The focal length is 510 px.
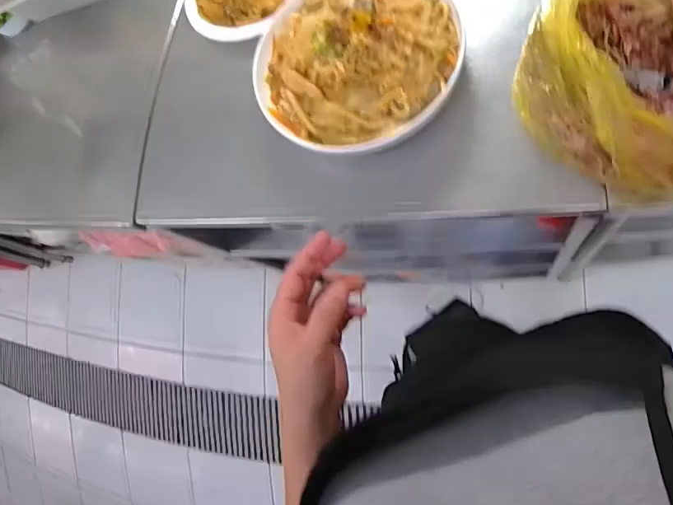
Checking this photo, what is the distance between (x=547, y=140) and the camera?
434 millimetres

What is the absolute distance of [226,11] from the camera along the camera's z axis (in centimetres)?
60.5

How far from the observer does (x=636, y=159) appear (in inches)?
14.62

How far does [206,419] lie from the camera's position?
1.569 meters

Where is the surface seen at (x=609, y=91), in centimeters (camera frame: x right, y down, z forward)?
(21.6, -12.9, 34.9)

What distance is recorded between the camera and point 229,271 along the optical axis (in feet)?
5.398

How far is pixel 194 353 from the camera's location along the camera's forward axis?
1.585m

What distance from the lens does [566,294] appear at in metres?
1.247

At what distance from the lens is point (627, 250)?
3.312ft

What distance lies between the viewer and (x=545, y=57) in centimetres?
39.4
